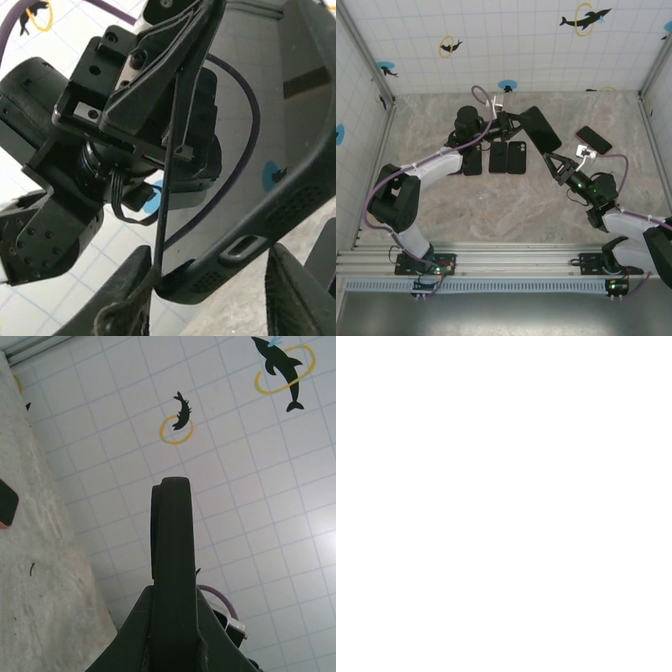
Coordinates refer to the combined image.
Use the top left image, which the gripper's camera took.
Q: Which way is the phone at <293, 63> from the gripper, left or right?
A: Right
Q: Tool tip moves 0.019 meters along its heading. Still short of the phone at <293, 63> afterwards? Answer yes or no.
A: No
